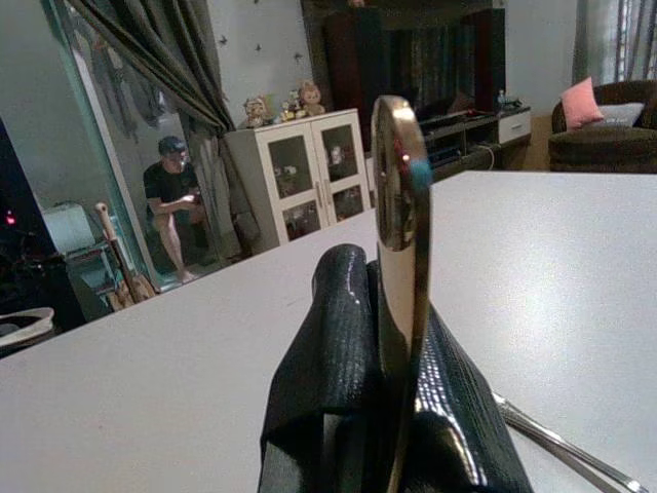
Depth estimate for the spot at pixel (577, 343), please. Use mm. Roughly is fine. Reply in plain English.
In camera coordinates, the spot at pixel (577, 343) has a depth of 374 mm.
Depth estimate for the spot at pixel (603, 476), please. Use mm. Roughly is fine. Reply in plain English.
In camera coordinates, the spot at pixel (603, 476) has a depth of 259 mm.
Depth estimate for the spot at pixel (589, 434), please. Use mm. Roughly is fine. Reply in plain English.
In camera coordinates, the spot at pixel (589, 434) has a depth of 287 mm.
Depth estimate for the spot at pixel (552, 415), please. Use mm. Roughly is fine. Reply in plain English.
In camera coordinates, the spot at pixel (552, 415) has a depth of 307 mm.
